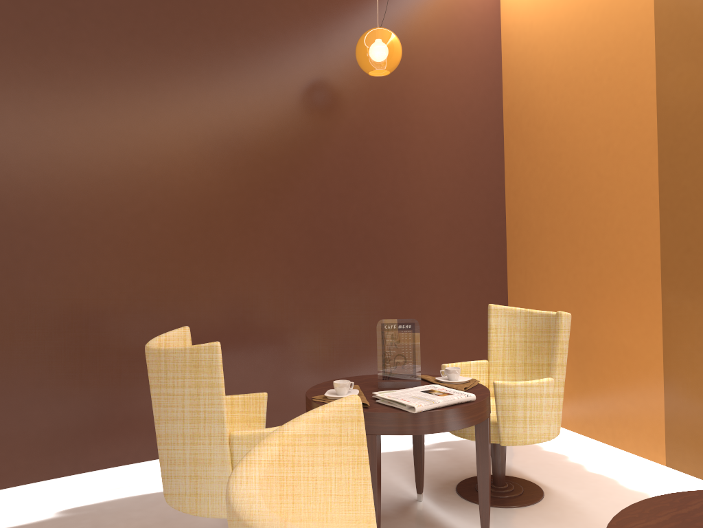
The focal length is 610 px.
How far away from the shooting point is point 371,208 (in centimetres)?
446

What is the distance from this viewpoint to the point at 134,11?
12.4 ft

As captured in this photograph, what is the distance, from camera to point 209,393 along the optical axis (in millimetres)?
2220

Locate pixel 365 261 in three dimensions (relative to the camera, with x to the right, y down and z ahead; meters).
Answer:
(0.10, -0.02, 4.44)

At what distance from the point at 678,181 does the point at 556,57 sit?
1.40 meters

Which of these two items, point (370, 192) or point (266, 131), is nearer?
point (266, 131)

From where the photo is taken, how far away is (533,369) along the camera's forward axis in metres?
3.57

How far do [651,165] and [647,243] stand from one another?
444 mm

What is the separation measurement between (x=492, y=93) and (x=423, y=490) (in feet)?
10.1

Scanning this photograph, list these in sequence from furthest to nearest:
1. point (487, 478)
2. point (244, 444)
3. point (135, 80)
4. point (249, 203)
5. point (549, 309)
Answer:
point (549, 309) → point (249, 203) → point (135, 80) → point (487, 478) → point (244, 444)

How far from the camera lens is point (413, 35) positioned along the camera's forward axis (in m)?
4.61

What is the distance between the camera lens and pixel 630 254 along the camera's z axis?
12.0ft

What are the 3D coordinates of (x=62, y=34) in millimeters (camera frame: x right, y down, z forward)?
(-1684, -1336, 3552)

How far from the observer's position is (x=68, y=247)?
355 centimetres

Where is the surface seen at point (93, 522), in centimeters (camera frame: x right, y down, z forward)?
(-133, 132, 312)

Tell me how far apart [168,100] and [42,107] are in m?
0.73

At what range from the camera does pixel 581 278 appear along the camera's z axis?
4055mm

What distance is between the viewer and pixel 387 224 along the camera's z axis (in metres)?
4.51

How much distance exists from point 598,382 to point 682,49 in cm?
203

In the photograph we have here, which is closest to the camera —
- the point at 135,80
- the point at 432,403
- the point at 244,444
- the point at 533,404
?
the point at 244,444

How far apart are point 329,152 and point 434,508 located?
8.02 ft

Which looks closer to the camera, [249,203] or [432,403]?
[432,403]
